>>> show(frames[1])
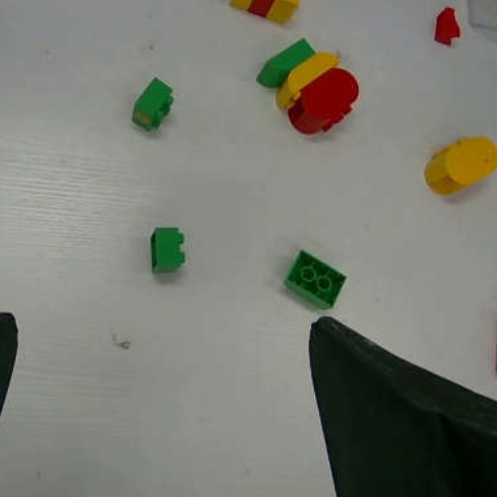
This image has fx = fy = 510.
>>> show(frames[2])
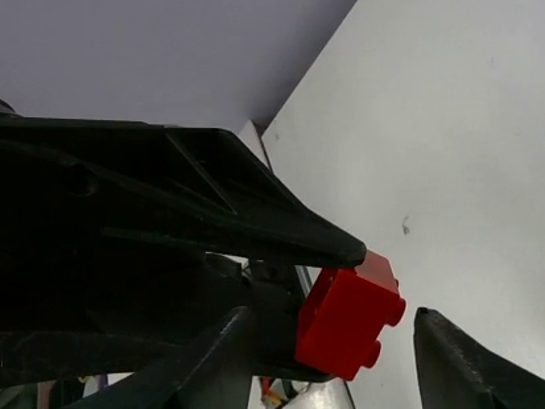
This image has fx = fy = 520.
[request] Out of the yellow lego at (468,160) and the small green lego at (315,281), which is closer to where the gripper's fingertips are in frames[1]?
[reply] The small green lego
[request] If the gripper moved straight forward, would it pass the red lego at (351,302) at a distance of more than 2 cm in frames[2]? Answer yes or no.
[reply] No
